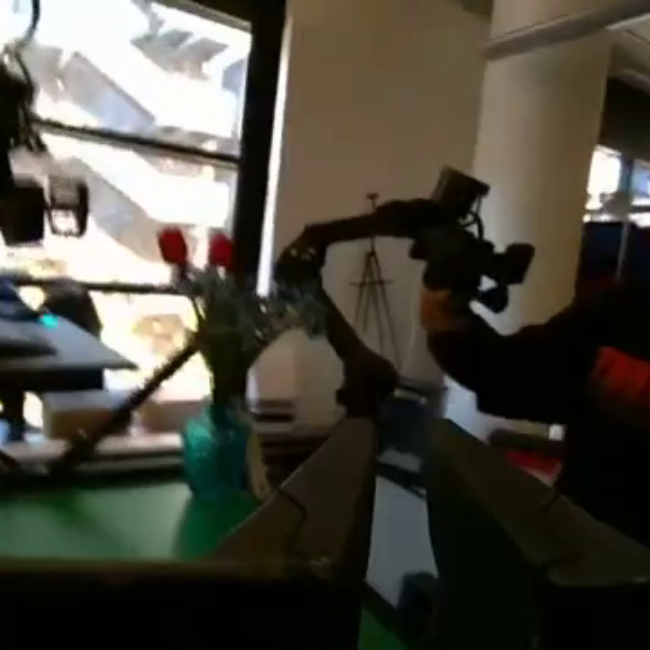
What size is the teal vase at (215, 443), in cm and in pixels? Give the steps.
True span ≈ 12.2 cm
Opposite edges: (215, 403), (215, 499)
Span in pixels = 499 - 403 = 96 px
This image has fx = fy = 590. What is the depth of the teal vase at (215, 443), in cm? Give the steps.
Distance = focal length · true span / span in pixels = 590 · 12.2 / 96 = 75.0 cm
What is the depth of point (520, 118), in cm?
322.3
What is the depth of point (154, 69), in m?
3.418
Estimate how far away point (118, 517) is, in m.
0.682
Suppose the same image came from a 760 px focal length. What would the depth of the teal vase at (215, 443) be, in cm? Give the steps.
Distance = focal length · true span / span in pixels = 760 · 12.2 / 96 = 96.6 cm
